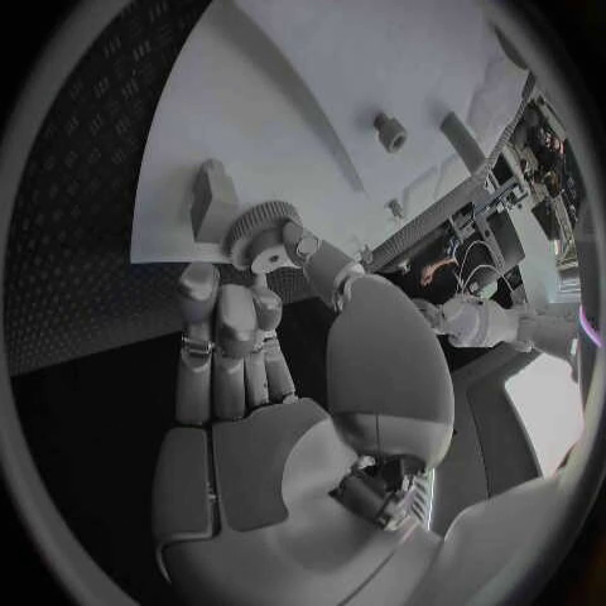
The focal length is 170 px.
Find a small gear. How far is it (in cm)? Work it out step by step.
Position in the image: (272, 215)
Edge pixels: (229, 255), (286, 203)
Span in pixels = √((286 - 229)² + (255 - 203)²) = 77 px
Actual span ≈ 4.6 cm
Depth = focal length × actual span / span in pixels = 170 × 4.6 / 77 = 10.2 cm
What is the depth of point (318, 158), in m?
0.087
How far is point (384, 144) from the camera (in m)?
0.062
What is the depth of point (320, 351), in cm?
99.4
